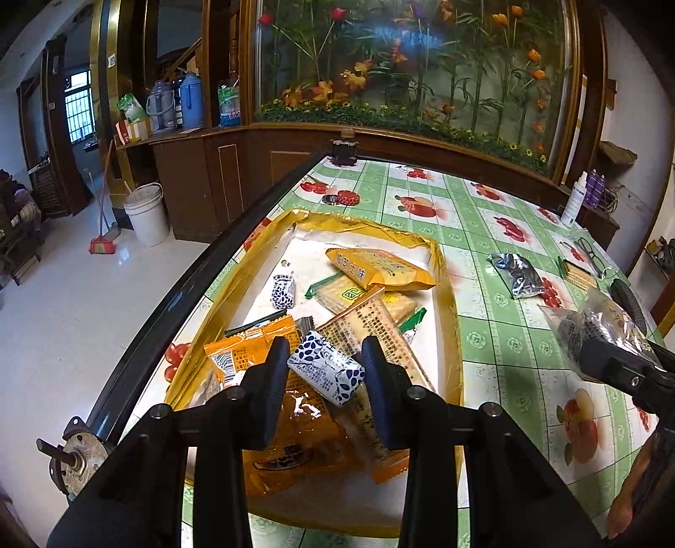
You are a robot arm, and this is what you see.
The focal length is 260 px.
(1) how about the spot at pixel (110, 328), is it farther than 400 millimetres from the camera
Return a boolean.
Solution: True
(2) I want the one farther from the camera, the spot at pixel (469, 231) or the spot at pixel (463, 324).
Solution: Of the spot at pixel (469, 231) and the spot at pixel (463, 324), the one with the larger depth is the spot at pixel (469, 231).
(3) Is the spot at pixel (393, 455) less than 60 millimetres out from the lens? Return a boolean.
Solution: False
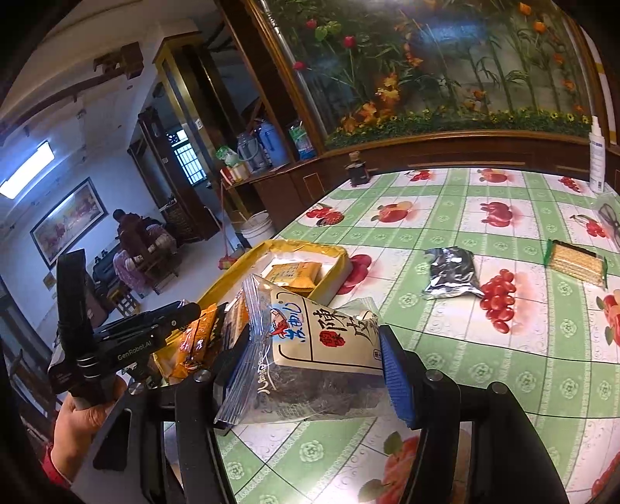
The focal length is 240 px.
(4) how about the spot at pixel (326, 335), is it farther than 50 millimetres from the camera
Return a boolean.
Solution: True
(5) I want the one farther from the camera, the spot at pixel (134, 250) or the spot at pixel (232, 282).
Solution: Of the spot at pixel (134, 250) and the spot at pixel (232, 282), the one with the larger depth is the spot at pixel (134, 250).
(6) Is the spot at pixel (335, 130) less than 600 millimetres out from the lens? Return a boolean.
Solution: False
